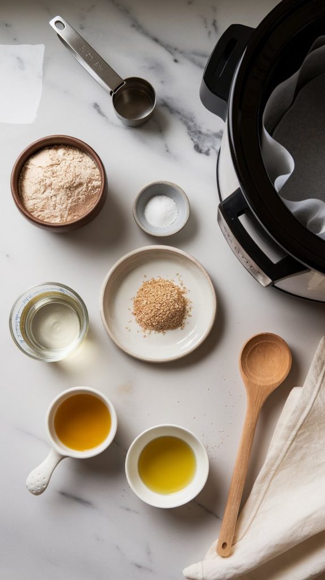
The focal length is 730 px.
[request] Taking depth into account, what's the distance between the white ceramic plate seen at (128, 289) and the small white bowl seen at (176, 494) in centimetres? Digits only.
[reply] 25.2
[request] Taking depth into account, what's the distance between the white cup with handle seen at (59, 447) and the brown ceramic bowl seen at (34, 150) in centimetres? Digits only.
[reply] 34.8
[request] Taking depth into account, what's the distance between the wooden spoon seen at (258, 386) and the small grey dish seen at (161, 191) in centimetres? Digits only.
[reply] 26.2
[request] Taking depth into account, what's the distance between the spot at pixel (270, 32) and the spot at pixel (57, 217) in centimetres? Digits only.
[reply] 32.3
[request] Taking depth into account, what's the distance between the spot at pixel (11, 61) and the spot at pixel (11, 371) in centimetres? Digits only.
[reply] 38.2
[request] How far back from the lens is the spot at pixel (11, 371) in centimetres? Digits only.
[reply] 88.8
